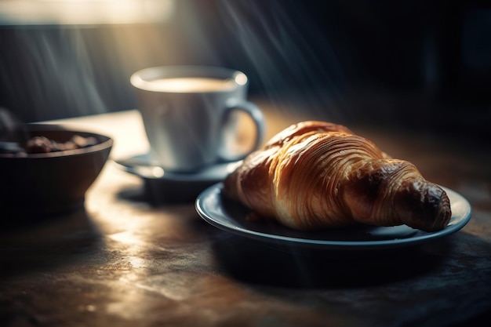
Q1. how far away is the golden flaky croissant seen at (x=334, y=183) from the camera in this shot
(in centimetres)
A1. 55.9

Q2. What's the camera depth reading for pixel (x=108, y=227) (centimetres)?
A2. 62.3

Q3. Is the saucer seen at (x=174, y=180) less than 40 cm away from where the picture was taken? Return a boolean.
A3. False

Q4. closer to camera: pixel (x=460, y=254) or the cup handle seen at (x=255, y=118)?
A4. pixel (x=460, y=254)

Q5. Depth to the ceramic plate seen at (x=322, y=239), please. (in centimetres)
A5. 54.9

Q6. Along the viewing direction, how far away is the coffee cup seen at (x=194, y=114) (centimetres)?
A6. 72.8

